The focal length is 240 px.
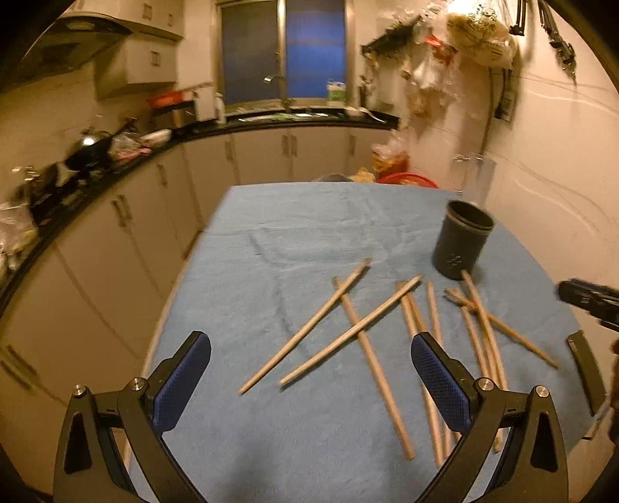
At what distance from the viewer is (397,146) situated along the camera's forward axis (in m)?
1.136

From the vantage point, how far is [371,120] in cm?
128.8

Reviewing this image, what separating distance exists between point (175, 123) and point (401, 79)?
1.428 metres

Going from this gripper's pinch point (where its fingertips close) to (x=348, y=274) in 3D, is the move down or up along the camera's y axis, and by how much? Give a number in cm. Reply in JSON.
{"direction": "up", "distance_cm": 2.3}

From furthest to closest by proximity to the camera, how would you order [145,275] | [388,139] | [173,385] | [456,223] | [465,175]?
[388,139], [145,275], [465,175], [456,223], [173,385]

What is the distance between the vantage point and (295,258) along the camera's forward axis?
34.9 cm

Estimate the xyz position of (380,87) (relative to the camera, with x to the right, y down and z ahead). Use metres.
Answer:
(0.526, -1.312, 1.326)

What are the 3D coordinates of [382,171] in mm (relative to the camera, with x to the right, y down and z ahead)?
(428, -546, 1263)

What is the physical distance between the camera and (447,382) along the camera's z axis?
0.069 metres

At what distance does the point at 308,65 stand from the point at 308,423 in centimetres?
217.8

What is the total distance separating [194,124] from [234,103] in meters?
0.537

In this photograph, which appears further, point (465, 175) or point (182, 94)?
point (182, 94)

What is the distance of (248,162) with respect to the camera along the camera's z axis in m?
1.407

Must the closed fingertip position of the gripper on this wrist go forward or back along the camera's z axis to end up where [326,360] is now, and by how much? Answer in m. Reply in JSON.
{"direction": "forward", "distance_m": 0.096}

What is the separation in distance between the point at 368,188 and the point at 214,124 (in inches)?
58.84

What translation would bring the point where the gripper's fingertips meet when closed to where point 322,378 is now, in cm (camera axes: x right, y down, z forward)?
(1.3, 7.4, 8.1)

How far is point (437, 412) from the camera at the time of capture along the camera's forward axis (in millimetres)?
173

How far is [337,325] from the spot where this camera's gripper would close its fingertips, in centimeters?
13.8

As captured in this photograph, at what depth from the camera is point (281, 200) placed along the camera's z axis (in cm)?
49.8

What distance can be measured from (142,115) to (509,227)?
91.10 inches

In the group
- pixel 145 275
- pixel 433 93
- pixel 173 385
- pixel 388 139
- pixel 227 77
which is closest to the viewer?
pixel 173 385

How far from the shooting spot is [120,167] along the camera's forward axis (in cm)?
78.9

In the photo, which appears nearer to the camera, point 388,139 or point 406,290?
point 406,290

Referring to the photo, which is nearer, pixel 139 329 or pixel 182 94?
pixel 139 329

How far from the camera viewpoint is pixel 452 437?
0.493 feet

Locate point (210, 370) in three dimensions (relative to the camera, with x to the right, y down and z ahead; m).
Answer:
(-0.101, 0.107, 0.211)

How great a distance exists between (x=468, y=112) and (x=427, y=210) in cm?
45.9
